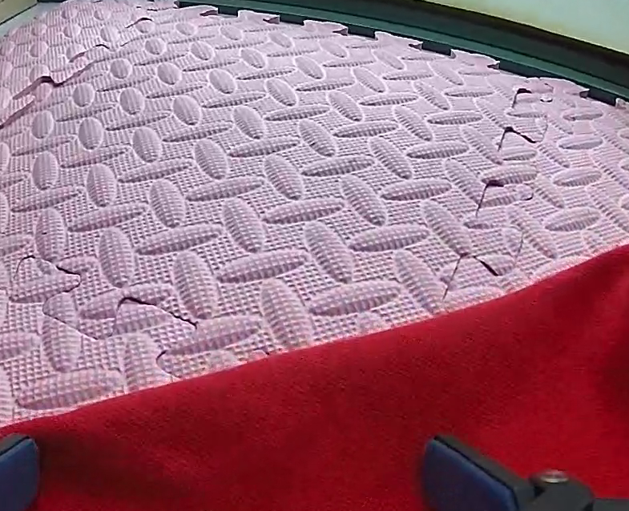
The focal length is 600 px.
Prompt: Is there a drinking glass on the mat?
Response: No, there is no drinking glass on the mat.

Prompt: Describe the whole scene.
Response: A pale pink, textured mat made of interlocking tiles covers most of the surface. A piece of red fabric lies across the front, and two dark gripper fingers show at the bottom edge. A dark green border runs along the far side.

Prompt: What's the spatial distance between the spot at pixel (x=477, y=322) and the garment near (x=472, y=383) in cm?
Response: 1.9

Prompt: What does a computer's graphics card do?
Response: It processes and produces the images shown on the computer's display.

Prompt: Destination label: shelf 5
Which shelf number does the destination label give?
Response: Shelf 5

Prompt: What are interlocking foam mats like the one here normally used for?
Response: They are normally used to cover a floor or other surface with soft padding.

